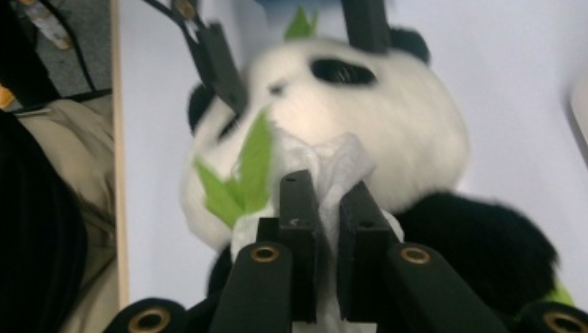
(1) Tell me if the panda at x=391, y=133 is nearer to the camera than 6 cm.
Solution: Nope
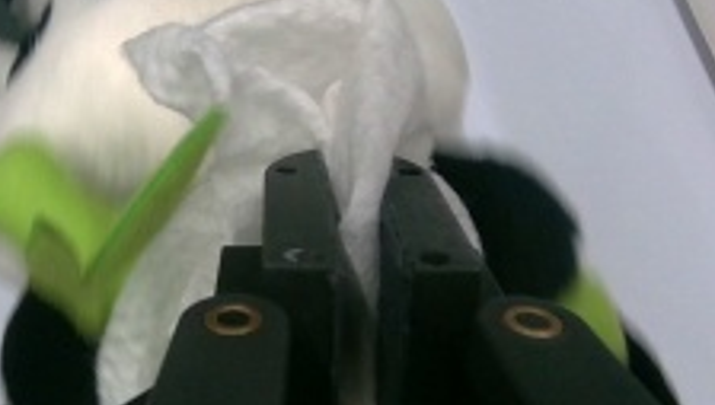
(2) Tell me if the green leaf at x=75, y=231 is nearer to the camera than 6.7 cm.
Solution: Nope
